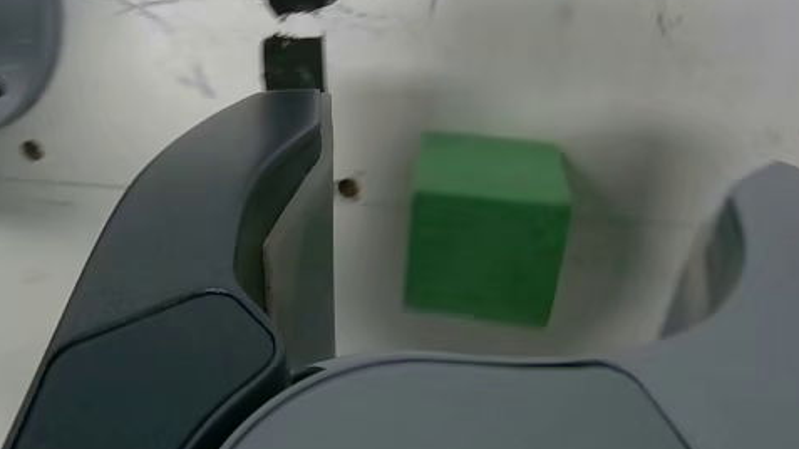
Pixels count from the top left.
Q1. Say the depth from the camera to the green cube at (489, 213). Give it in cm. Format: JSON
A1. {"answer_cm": 15}

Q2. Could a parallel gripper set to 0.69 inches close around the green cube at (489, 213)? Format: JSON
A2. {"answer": false}

